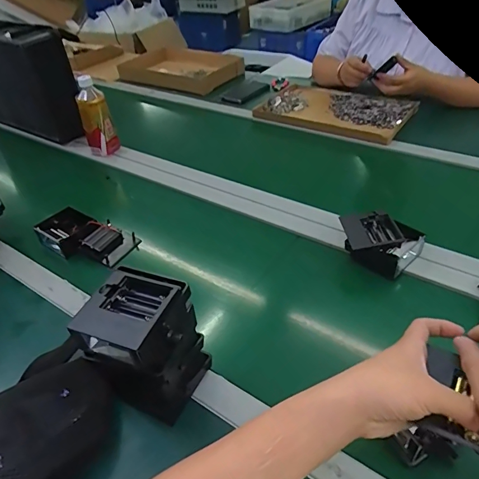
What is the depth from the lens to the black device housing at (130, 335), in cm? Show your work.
Edges: (95, 291), (200, 382)
Physical span parallel to the image plane: about 15.3 cm
Span in pixels = sqrt((200 - 95)^2 + (382 - 291)^2) = 139 px
Focal length: about 400 px
Distance = focal length * physical span / span in pixels = 400 * 15.3 / 139 = 44.0 cm
